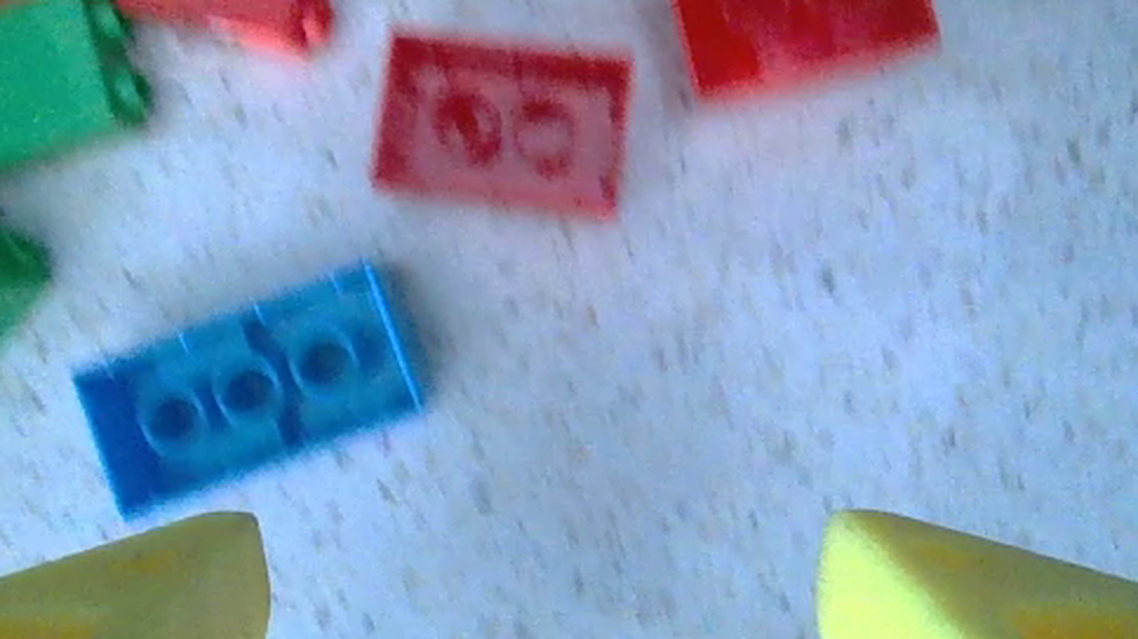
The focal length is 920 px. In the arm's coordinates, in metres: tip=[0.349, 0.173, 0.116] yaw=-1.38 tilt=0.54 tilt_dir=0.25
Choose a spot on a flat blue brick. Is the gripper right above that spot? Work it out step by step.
Flat blue brick: at (252, 384)
Going straight down, the gripper lands at: (554, 417)
Offset right in the picture ≈ -0.058 m
Offset up in the picture ≈ 0.009 m
Picture right, in the arm's axes = (cos(yaw), sin(yaw)) = (cos(-1.38), sin(-1.38)) = (0.190, -0.982)
Picture up, in the arm's axes = (-sin(yaw), cos(yaw)) = (0.982, 0.190)
Move = offset right · picture right + offset up · picture up = -0.058 · (0.190, -0.982) + 0.009 · (0.982, 0.190) = (-0.002, 0.059) m
New position = tip + move = (0.349, 0.173) + (-0.002, 0.059) = (0.347, 0.232) m
Length of the move = √((-0.002)² + 0.059²) = 0.059 m
Lined up (within 0.02 m)? 0.059 ≥ 0.02, so no
